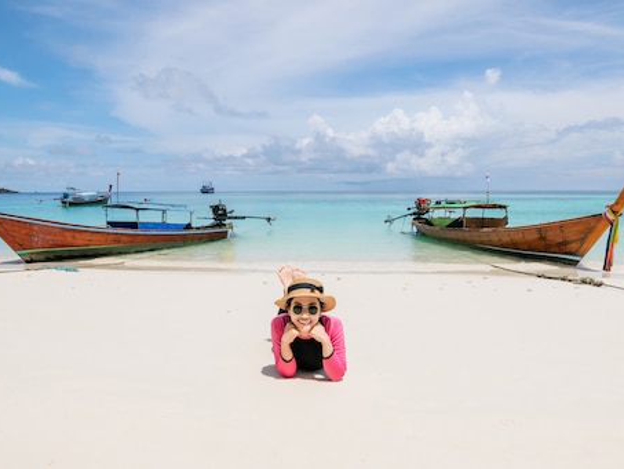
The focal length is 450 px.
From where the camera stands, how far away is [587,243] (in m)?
13.6

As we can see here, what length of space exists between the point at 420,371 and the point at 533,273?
9226 millimetres

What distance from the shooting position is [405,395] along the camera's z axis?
3959mm

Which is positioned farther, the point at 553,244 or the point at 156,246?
the point at 156,246

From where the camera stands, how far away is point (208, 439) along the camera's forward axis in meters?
3.16

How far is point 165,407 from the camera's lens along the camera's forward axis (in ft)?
11.9

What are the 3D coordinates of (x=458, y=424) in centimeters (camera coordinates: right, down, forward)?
(110, 143, 342)

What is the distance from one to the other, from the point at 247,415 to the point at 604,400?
9.87 ft

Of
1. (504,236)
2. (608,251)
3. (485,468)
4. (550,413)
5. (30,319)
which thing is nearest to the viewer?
(485,468)

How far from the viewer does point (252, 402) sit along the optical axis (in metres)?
3.76

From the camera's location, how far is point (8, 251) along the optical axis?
17.2m

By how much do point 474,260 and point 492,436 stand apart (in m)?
13.5

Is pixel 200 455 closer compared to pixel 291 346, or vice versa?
pixel 200 455

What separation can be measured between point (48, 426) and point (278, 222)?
3589 centimetres

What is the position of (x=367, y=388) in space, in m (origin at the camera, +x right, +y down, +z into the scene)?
(0.50, 1.39, 4.09)

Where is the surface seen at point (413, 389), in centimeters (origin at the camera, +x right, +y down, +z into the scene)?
(92, 139, 408)

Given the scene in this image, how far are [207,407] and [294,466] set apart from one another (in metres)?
1.09

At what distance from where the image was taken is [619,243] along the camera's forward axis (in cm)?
2076

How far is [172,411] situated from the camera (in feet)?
11.7

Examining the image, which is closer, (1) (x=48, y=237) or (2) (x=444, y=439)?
(2) (x=444, y=439)

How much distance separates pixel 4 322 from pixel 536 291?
918 centimetres

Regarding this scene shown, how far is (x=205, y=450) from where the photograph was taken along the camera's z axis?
119 inches

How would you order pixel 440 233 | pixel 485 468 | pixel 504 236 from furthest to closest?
pixel 440 233
pixel 504 236
pixel 485 468
